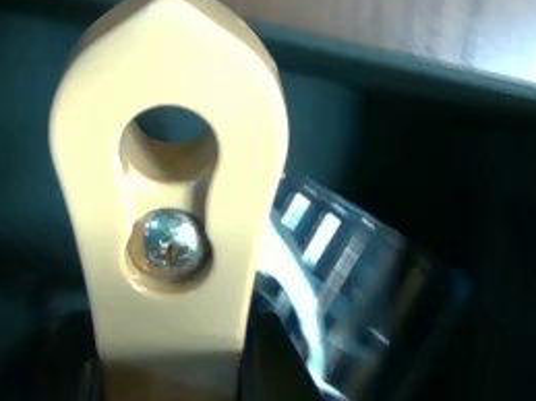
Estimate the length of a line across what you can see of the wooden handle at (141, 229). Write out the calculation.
True size: about 2.2 cm
Endpoints: (73, 229), (263, 229)
Apparent size = 263 - 73 = 190 px
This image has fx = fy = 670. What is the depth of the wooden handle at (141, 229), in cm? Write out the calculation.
Distance = focal length * true size / apparent size = 670 * 2.2 / 190 = 7.8 cm
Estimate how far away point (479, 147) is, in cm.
18.2
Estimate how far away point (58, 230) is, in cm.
18.8
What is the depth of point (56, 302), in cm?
18.8
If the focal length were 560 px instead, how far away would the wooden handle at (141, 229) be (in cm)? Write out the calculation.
Distance = focal length * true size / apparent size = 560 * 2.2 / 190 = 6.5 cm
